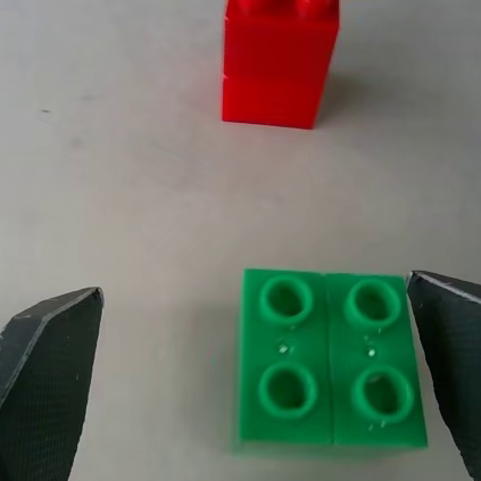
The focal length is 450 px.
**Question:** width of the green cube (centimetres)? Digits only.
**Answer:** 3.3

